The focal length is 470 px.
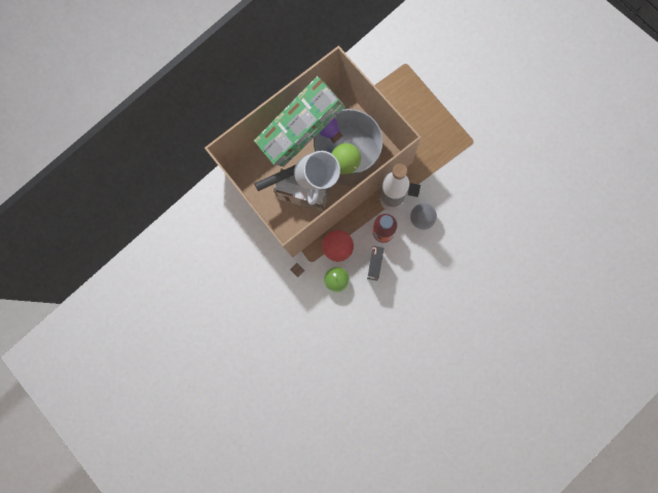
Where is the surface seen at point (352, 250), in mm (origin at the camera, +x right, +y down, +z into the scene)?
(57, 9, 1157)

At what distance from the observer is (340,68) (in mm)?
1198

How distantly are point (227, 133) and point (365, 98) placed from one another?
359 mm

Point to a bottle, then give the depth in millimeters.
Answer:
(385, 228), 1097 millimeters

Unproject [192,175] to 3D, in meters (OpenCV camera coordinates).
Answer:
(-0.492, -0.258, 1.698)

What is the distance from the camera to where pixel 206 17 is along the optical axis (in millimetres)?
2179

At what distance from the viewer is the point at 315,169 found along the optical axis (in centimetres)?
113.3

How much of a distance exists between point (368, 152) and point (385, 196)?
6.87 inches

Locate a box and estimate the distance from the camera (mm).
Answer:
(299, 122), 1053 mm

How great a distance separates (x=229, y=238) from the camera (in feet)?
4.035

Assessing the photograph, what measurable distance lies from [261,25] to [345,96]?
1.069 feet

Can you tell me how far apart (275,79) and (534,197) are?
928 millimetres

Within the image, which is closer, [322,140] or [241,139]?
[241,139]

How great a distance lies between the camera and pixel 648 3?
1.901 metres

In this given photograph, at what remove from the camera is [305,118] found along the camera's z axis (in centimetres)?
104.9

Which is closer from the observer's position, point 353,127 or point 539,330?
point 539,330

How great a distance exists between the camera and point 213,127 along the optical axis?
5.108 feet

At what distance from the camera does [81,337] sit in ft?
3.959

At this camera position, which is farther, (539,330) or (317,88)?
(539,330)
